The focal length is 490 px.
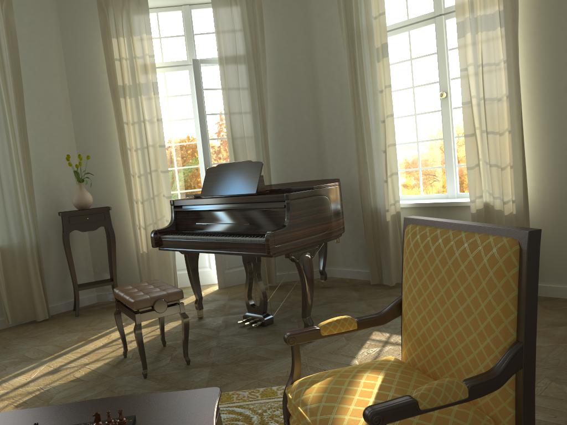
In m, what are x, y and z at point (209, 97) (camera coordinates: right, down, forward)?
(-0.87, -1.35, 5.74)

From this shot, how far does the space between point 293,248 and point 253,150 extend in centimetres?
229

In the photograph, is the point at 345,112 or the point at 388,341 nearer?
the point at 388,341

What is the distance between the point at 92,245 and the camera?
5751 millimetres

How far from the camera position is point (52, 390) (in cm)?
333

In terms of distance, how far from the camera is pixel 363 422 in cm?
144

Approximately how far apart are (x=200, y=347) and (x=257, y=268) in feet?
2.71

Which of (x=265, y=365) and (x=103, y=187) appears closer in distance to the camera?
(x=265, y=365)

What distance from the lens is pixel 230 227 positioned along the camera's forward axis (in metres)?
4.02

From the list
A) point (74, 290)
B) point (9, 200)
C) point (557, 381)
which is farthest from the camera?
point (74, 290)

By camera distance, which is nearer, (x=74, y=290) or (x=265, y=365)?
(x=265, y=365)

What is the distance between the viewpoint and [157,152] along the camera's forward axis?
18.3ft

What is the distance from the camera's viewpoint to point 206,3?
5.87 m

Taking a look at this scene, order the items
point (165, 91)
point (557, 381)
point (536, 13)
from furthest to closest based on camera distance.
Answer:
point (165, 91) > point (536, 13) > point (557, 381)

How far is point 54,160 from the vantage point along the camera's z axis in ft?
17.9

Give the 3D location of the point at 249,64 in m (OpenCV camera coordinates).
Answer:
(-0.38, -1.65, 5.47)

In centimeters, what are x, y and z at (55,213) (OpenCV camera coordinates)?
(-254, 1, 546)

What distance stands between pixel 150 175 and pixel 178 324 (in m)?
1.83

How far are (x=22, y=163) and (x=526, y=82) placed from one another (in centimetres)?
491

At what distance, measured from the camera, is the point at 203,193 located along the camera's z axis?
4.33 meters

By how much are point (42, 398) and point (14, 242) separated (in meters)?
2.30

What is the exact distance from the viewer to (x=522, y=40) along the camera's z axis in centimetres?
416

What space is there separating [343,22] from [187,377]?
3765 mm
